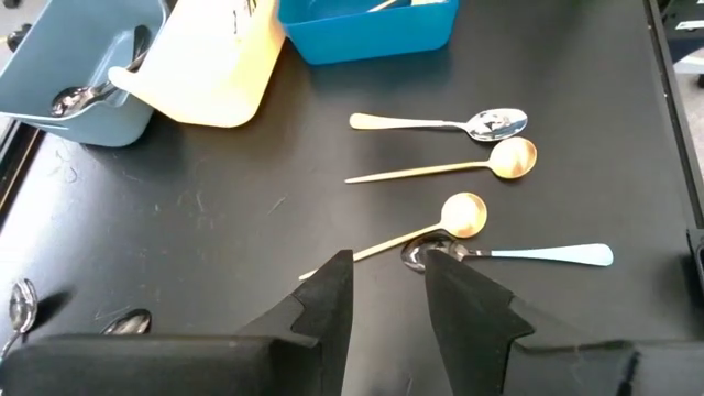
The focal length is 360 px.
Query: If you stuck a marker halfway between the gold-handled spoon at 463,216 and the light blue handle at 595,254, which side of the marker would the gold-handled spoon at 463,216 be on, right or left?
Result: left
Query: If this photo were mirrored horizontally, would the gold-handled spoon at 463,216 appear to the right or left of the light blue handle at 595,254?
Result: right
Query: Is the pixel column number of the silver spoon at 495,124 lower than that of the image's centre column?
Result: no
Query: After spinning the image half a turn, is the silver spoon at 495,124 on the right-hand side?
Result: no
